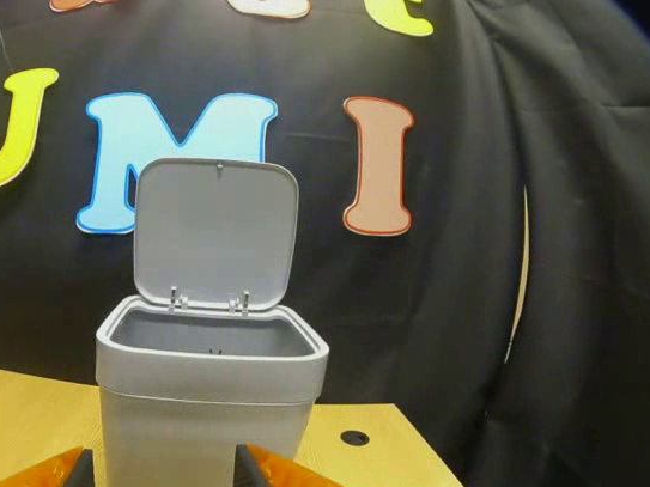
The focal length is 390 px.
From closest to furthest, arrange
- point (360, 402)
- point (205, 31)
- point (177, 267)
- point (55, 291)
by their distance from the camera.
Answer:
point (177, 267)
point (55, 291)
point (205, 31)
point (360, 402)

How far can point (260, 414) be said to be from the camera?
0.926 feet

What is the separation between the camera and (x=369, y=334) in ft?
2.495

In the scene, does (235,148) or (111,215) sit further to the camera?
(235,148)

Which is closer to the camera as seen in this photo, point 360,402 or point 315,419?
point 315,419

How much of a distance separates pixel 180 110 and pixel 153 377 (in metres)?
0.542

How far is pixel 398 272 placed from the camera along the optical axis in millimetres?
760

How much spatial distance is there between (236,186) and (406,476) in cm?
54.8

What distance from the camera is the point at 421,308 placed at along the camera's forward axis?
78.7 centimetres

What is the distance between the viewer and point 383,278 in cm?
75.1

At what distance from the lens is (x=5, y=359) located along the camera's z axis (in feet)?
1.761

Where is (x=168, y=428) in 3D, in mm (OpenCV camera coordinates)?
(-117, 174, 260)

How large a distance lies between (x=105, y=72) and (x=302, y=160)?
1.372ft

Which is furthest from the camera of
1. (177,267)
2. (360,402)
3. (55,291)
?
(360,402)

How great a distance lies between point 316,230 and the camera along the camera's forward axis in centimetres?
68.7

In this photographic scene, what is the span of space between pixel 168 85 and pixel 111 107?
0.113 m

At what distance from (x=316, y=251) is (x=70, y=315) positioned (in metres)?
0.477

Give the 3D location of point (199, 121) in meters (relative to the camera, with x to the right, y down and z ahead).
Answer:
(-0.199, -0.246, 0.612)

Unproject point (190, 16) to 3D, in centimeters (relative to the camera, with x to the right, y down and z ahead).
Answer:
(-20.5, -54.1, 62.9)

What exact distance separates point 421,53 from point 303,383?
32.00 inches

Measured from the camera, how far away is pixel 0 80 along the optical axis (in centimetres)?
51.3

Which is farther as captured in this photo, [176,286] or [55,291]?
[55,291]

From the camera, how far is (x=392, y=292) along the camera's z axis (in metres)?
0.763
